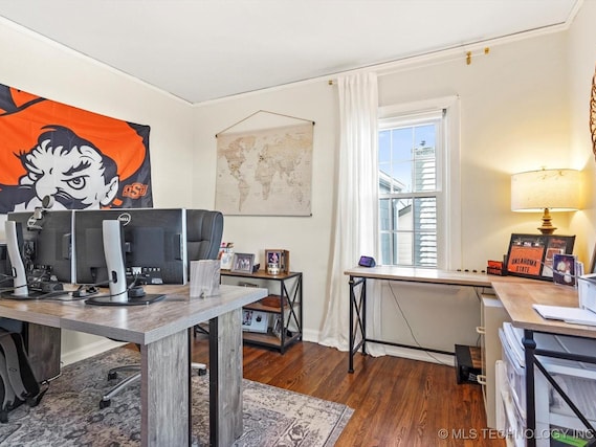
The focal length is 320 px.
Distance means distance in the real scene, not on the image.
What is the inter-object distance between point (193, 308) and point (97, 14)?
2.19 metres

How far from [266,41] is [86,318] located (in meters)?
2.33

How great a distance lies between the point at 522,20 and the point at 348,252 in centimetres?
215

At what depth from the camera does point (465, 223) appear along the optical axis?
2.65 m

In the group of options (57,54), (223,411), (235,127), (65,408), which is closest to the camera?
(223,411)

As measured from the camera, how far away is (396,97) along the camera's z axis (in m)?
2.91

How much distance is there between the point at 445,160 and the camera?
9.04 ft

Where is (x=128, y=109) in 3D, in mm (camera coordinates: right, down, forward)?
(-1656, -1113, 3138)

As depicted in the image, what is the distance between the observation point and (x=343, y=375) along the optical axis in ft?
8.14

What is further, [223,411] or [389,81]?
[389,81]

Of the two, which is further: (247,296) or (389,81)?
(389,81)

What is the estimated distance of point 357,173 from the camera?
9.65 feet

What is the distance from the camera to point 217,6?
7.10 ft

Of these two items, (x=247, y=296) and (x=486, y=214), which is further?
(x=486, y=214)

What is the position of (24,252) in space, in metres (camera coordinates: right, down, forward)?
(-1.49, 0.16, 1.74)

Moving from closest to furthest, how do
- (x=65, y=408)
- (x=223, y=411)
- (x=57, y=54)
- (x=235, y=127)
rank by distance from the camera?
(x=223, y=411) → (x=65, y=408) → (x=57, y=54) → (x=235, y=127)

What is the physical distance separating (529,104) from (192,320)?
2794 mm

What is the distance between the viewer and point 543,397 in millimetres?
1270

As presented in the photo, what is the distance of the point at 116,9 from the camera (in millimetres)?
2189

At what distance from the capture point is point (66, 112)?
262 centimetres

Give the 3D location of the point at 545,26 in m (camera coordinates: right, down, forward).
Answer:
(1.81, -1.44, 2.40)

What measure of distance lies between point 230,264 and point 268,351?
96 centimetres

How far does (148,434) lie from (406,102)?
2906mm
